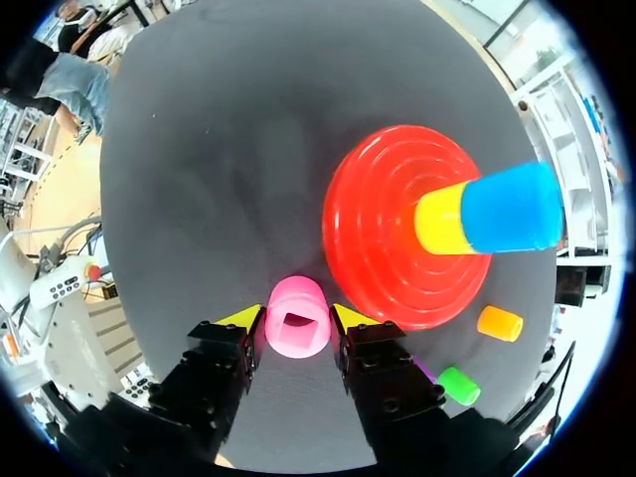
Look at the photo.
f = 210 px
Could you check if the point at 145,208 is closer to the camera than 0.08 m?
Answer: no
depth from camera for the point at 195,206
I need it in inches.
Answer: approx. 5.9 in
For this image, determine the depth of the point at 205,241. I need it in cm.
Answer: approx. 15.0 cm
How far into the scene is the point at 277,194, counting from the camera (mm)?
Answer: approx. 155 mm
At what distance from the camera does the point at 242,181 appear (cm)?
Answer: approx. 15.4 cm
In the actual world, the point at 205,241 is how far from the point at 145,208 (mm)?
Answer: approx. 72 mm
